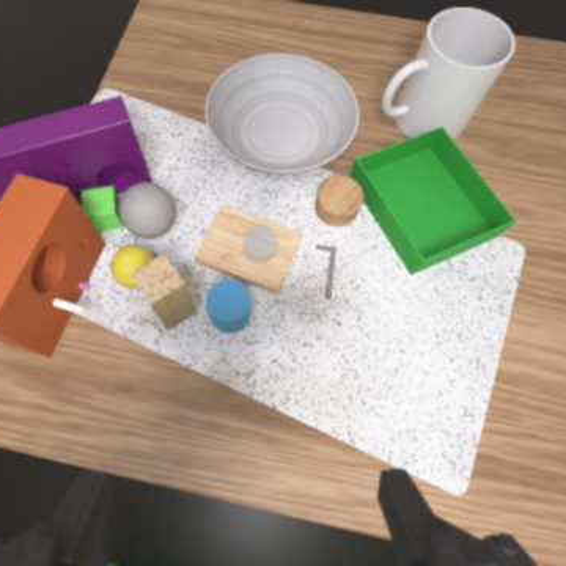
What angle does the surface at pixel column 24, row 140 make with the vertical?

88°

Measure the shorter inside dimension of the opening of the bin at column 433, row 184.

4.2 inches

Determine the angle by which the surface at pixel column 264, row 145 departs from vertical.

90°

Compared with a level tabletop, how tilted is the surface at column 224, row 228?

0°

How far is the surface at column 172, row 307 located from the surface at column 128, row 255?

2.8 inches

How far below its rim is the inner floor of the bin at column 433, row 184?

1.3 inches

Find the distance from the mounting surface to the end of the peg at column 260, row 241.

0.6 inches

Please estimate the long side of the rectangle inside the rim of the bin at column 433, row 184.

5.0 inches

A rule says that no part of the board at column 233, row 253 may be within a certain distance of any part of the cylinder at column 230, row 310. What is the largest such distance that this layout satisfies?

0.6 inches

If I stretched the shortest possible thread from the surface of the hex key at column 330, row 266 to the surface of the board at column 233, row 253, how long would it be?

0.6 inches

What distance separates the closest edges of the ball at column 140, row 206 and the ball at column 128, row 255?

0.4 inches

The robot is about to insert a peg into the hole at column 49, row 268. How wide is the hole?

1.8 inches

